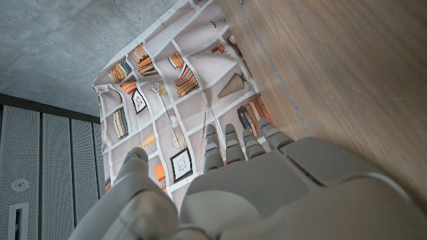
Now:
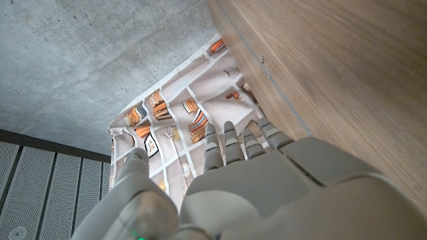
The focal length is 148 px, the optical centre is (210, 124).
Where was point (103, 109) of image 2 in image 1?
[83, 66]
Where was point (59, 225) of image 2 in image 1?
[59, 178]
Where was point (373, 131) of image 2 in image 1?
[310, 52]
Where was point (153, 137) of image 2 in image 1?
[140, 92]
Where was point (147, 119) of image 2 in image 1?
[132, 75]
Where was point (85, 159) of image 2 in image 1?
[73, 120]
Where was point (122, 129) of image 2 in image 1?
[107, 86]
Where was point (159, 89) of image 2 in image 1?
[143, 42]
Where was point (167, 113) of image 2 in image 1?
[153, 69]
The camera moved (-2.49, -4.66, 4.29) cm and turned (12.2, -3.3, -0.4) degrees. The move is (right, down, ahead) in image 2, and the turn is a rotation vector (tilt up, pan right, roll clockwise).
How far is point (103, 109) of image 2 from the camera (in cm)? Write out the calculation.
Same point in image 1: (83, 66)
Lens distortion: small, but non-square pixels can throw off triangulation
Depth ≈ 112.3 cm
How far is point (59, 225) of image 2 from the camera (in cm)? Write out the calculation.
Same point in image 1: (59, 178)
Lens distortion: small, but non-square pixels can throw off triangulation
Depth ≈ 105.8 cm
